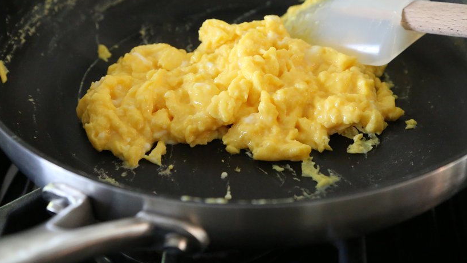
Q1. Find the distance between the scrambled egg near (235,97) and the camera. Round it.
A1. Approximately 16 in.

